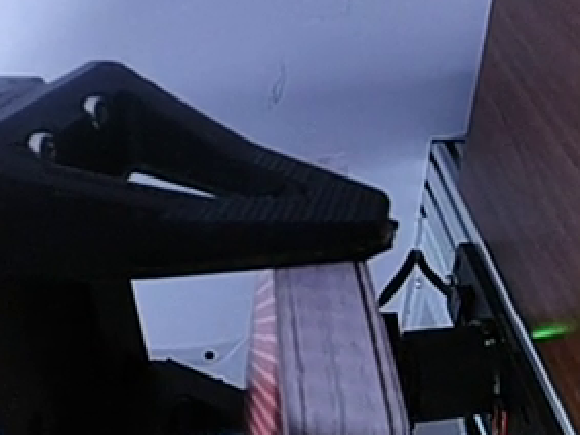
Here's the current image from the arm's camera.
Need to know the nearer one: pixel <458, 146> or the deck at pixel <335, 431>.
The deck at pixel <335, 431> is closer to the camera.

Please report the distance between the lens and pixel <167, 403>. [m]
The camera is 0.183 meters from pixel <167, 403>.

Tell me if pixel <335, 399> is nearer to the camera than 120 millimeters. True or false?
True.

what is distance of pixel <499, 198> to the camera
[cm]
Roughly 45.7 centimeters.

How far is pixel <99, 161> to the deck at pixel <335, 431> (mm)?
81 millimeters

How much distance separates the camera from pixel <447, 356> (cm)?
That's 43.1 centimeters.

